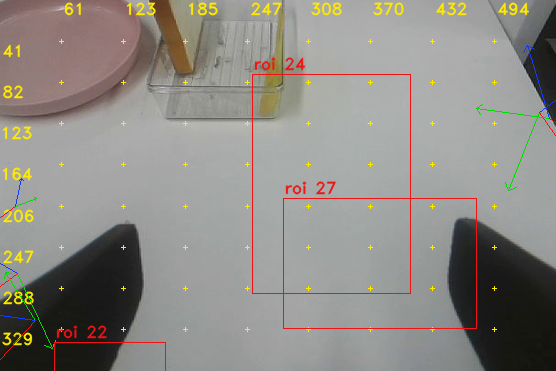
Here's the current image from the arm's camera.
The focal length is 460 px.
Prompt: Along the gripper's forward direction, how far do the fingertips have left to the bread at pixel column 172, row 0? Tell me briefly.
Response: Estimated 37.2cm.

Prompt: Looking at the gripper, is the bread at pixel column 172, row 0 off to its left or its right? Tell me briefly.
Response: Easy: left.

